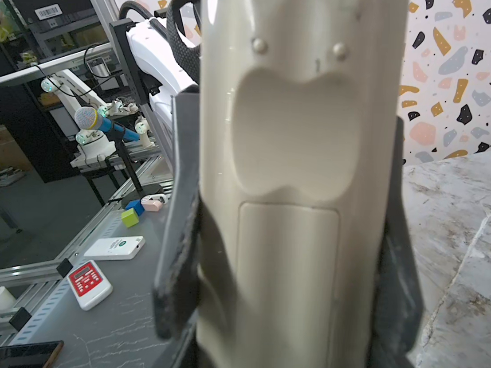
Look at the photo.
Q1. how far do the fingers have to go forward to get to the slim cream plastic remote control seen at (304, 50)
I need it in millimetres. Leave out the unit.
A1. 10

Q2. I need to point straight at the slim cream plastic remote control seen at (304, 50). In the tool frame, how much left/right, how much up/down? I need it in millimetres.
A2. right: 6; up: 79

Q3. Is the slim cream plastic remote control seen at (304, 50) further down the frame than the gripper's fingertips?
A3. No.

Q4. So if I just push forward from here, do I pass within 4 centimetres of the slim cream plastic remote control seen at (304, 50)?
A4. No.

